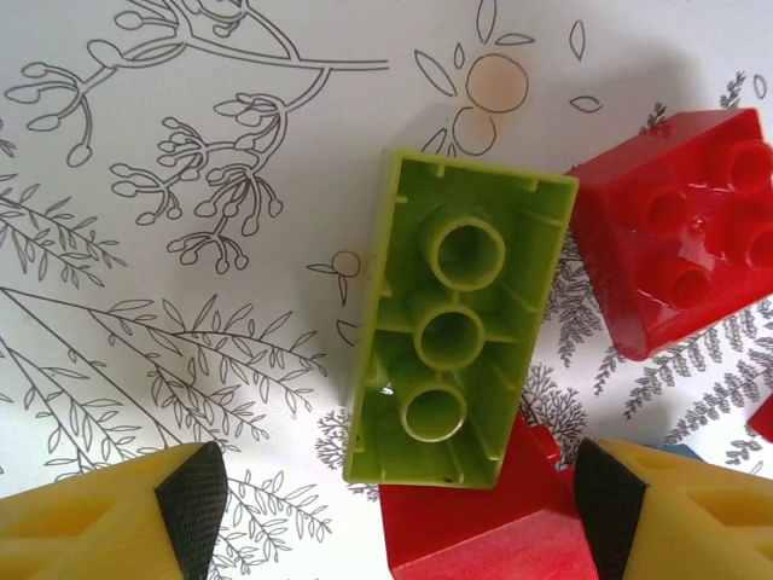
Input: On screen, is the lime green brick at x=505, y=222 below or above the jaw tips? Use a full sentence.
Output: In the frame, the lime green brick at x=505, y=222 is above the jaw tips.
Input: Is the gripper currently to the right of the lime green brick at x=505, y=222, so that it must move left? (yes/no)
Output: no
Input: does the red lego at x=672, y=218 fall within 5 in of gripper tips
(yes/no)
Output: yes
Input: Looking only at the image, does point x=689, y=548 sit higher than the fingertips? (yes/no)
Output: No.
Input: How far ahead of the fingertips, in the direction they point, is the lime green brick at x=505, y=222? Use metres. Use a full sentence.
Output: Looking down the gripper's axis, the fingertips are behind the lime green brick at x=505, y=222 by 0.02 m.
